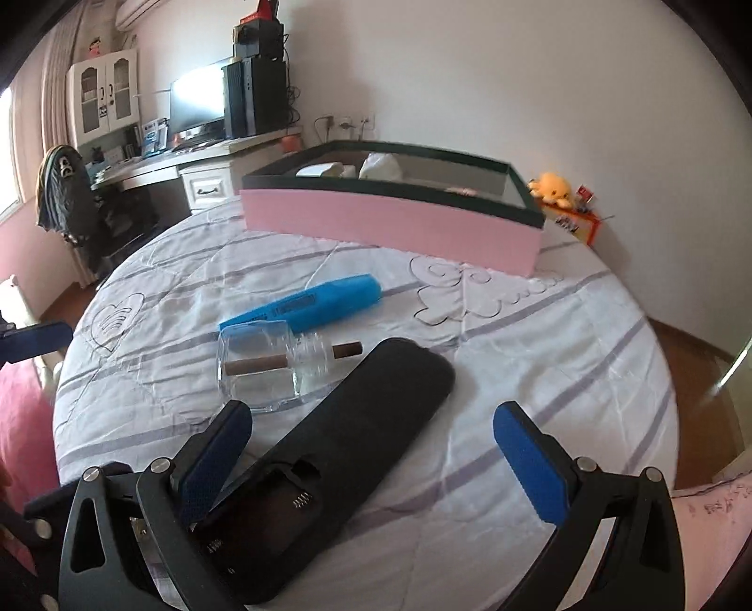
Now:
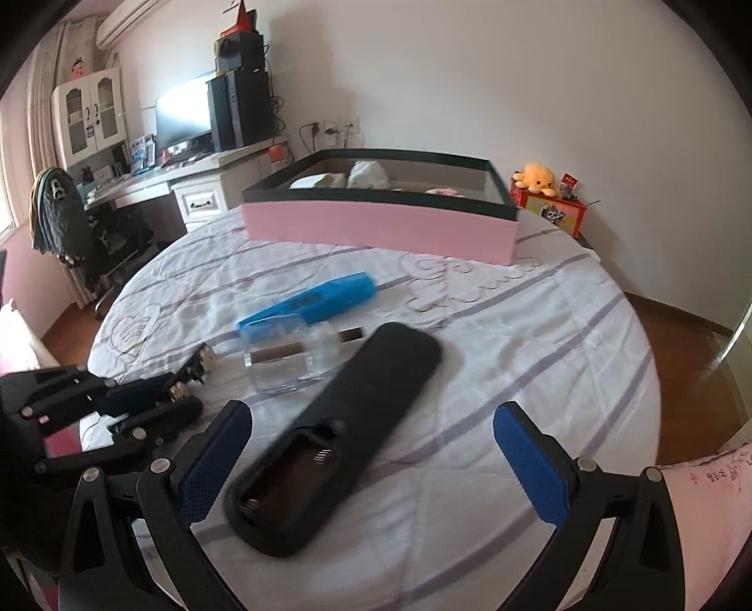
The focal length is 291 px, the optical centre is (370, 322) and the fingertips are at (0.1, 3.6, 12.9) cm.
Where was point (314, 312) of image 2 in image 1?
[305, 318]
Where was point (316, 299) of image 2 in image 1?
[309, 302]
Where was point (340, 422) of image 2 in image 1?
[323, 458]
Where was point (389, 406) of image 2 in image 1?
[387, 442]
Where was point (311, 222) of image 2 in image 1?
[315, 214]
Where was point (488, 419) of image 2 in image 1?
[501, 461]
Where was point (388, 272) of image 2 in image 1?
[397, 276]
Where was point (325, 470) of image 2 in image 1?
[306, 513]
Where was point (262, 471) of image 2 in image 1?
[230, 508]
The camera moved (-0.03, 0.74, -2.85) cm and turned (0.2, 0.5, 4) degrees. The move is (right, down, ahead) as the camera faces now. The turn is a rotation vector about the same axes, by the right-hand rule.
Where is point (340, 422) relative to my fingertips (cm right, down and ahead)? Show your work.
Same point in image 1: (323, 458)
Lens distortion: too large to triangulate
Estimated depth: about 13.0 cm
Right of the camera: about -1.4 cm
Down from the camera: about 4.7 cm
From the fingertips = (right, down, depth) - fingertips = (-1.4, 4.7, 13.0) - (0.1, 3.6, 12.9) = (-1.5, 1.1, 0.1) cm
If I closed now, would that point be between the fingertips? maybe
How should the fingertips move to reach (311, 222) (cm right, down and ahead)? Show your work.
Same point in image 1: (315, 214)
Lens distortion: small
With the camera's turn undone = (315, 214) rotated by (-0.2, -0.5, -4) degrees = (305, 219)
Parallax in x = 305 - 311 = -6 px, too small to triangulate
Estimated depth: about 27.2 cm
Right of the camera: about -5.8 cm
Down from the camera: about -9.9 cm
From the fingertips = (right, down, depth) - fingertips = (-5.8, -9.9, 27.2) - (0.1, 3.6, 12.9) = (-5.9, -13.5, 14.3) cm
If I closed now, would that point be between the fingertips? no
